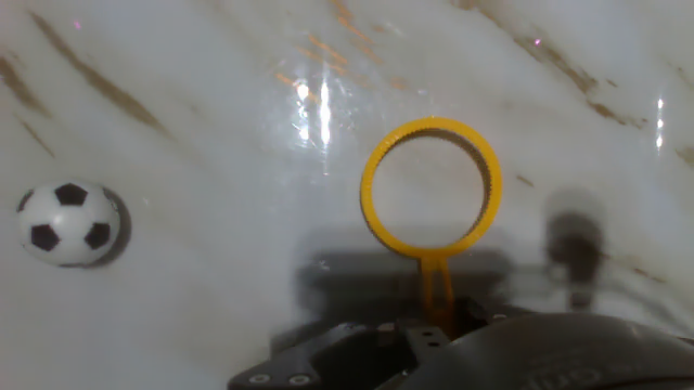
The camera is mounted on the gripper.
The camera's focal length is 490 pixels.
[INFO] real distance point [675, 326] to point [321, 258]: 7.8 inches
[INFO] depth reading for point [672, 64]: 10.3 inches
[INFO] depth reading for point [288, 24]: 10.1 inches
[INFO] est. distance point [313, 80] to point [475, 144]: 3.5 inches
